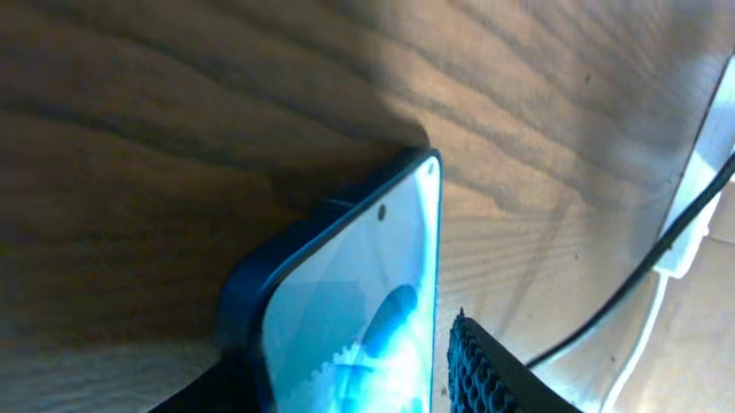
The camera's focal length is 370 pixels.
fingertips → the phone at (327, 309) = 1.9 cm
